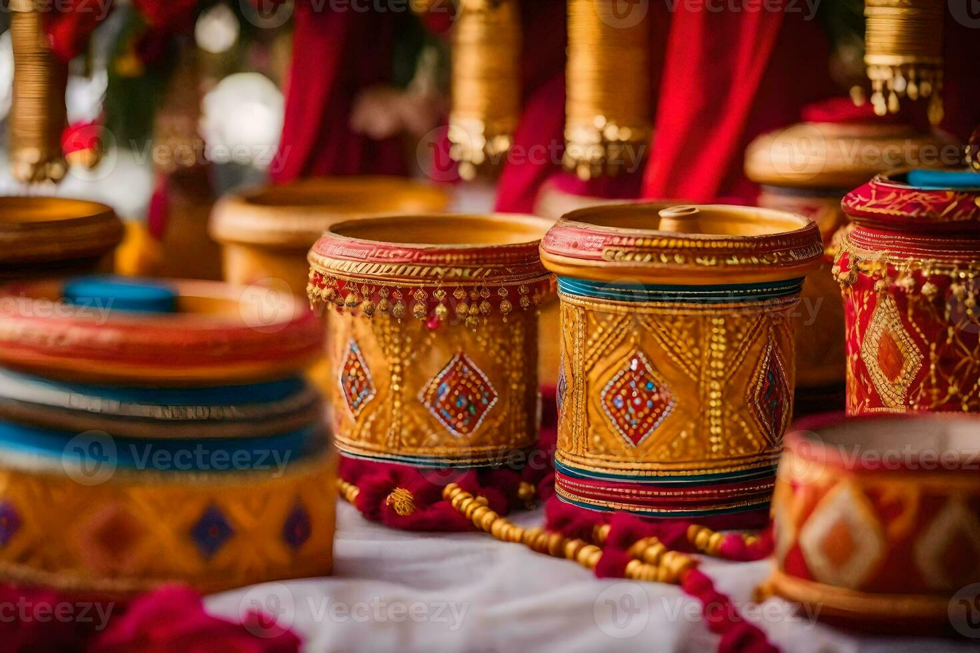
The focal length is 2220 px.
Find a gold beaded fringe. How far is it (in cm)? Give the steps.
Position in the image: (558, 544)
Edges: (337, 485), (752, 544)
Size in the image = √((752 − 337)² + (544 − 485)²) = 419 px
Real size ≈ 19.7 cm
Depth = focal length × real size ÷ size in the image = 2220 × 19.7 ÷ 419 = 104.4 cm
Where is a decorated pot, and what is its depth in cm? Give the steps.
Position in the image: (677, 354)
Edges: (656, 516), (694, 208)
Size in the image = √((694 − 656)² + (516 − 208)²) = 310 px
Real size ≈ 14.7 cm
Depth = focal length × real size ÷ size in the image = 2220 × 14.7 ÷ 310 = 105.3 cm
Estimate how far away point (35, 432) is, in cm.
96.8
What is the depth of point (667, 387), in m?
1.046
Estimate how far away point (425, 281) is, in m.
1.096
